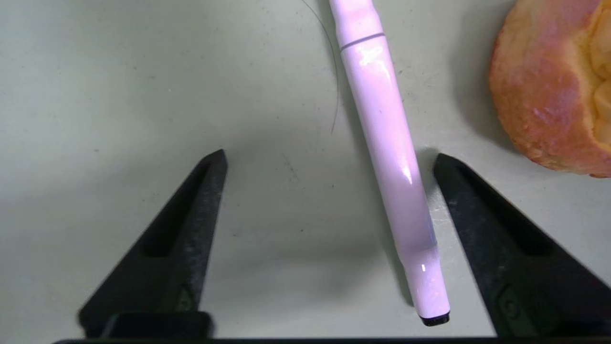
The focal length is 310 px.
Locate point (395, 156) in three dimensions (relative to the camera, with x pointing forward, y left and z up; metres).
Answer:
(0.114, -0.033, 0.006)

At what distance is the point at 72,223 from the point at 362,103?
0.444 ft

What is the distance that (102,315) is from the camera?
0.064m

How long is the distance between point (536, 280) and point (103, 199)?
0.511 ft

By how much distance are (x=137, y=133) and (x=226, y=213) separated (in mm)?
50

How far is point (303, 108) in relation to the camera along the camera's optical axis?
12.4 cm

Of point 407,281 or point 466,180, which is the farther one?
point 407,281

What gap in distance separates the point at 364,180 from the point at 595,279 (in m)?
0.076

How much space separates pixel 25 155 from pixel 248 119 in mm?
98

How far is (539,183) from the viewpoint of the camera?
0.128 metres

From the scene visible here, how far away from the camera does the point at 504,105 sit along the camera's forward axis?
107 mm

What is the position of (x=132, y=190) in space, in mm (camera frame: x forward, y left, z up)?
(132, 75, -7)

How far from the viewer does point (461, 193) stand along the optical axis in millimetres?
102

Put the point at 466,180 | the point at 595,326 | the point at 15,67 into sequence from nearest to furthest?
1. the point at 595,326
2. the point at 466,180
3. the point at 15,67

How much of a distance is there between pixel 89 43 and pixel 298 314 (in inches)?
5.69

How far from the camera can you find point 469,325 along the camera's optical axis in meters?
0.141

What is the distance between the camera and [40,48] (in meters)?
0.122

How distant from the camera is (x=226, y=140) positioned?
0.127 meters

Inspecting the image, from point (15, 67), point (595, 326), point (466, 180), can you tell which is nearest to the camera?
point (595, 326)

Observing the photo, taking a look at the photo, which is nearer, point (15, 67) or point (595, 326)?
point (595, 326)

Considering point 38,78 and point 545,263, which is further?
point 38,78

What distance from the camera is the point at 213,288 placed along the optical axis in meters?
0.140

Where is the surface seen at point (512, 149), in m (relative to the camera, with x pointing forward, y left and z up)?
(0.126, -0.086, 0.010)
